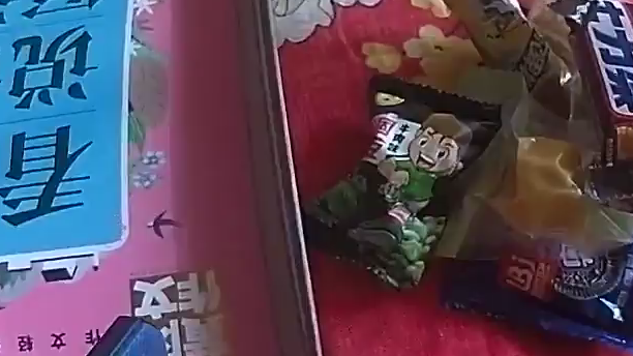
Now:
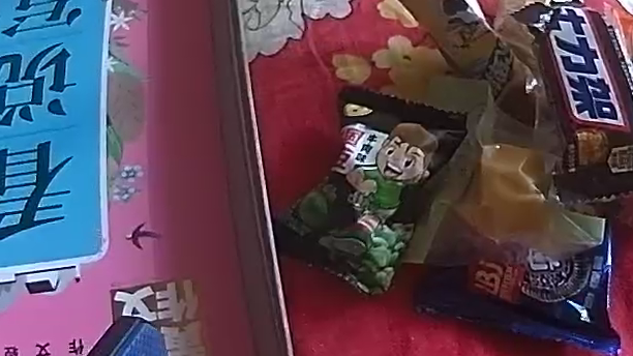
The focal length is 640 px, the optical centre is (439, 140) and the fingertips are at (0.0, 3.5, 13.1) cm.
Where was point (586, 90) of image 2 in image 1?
[625, 83]
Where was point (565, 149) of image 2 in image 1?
[603, 143]
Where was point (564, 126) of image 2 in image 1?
[602, 120]
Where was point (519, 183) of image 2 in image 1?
[556, 177]
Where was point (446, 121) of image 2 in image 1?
[480, 112]
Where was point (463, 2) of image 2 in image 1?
out of view
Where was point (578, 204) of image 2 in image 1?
[613, 200]
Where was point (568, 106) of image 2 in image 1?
[607, 99]
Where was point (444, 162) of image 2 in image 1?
[478, 155]
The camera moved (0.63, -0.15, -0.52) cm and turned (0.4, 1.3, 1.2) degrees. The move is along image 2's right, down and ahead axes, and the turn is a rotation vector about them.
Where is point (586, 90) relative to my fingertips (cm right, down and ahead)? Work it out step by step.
In image 1: (625, 83)
Lens distortion: too large to triangulate
Estimated depth ≈ 20.0 cm
Right of the camera = (x - centre x) × depth / focal length = (586 - 439) × 20.0 / 640 = 4.6 cm
Down from the camera = (y - centre y) × depth / focal length = (90 - 140) × 20.0 / 640 = -1.6 cm
Offset = (right, down, depth) - fingertips = (4.6, -1.6, 20.0) - (0.0, 3.5, 13.1) = (4.6, -5.1, 6.9) cm
Would the fingertips close on that exact spot? no
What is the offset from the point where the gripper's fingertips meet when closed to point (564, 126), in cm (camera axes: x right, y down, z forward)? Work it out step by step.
In image 1: (602, 120)
Lens distortion: too large to triangulate
Estimated depth ≈ 19.7 cm
Right of the camera = (x - centre x) × depth / focal length = (564 - 439) × 19.7 / 640 = 3.8 cm
Down from the camera = (y - centre y) × depth / focal length = (126 - 140) × 19.7 / 640 = -0.4 cm
Offset = (right, down, depth) - fingertips = (3.8, -0.4, 19.7) - (0.0, 3.5, 13.1) = (3.8, -3.9, 6.6) cm
Would the fingertips close on that exact spot? no
